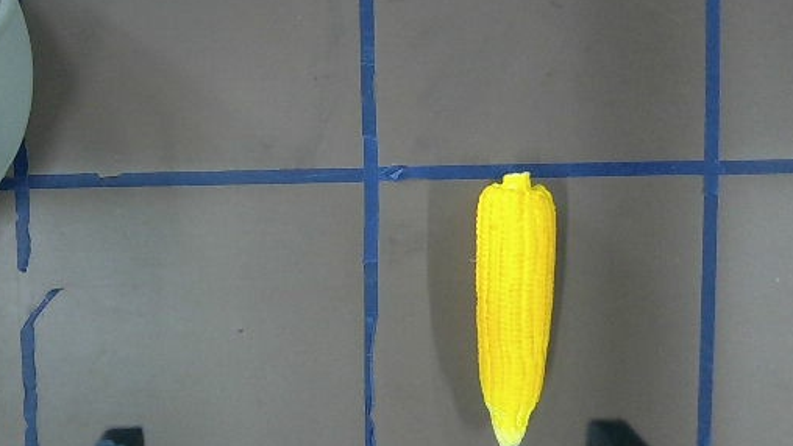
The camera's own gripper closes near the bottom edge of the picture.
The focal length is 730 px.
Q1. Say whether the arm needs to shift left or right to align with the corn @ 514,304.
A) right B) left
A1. A

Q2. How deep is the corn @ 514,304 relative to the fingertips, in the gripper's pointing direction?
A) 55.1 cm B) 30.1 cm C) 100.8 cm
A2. B

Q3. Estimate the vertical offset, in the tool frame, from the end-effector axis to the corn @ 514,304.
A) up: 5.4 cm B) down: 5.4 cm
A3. B

